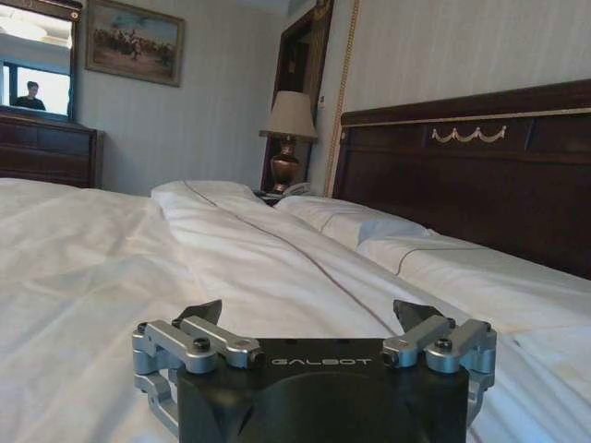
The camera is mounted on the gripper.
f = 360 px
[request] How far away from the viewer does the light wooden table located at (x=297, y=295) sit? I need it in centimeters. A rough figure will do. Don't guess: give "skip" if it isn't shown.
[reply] skip
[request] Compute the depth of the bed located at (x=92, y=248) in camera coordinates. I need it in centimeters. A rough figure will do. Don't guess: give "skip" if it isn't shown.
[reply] 78 centimeters, roughly.
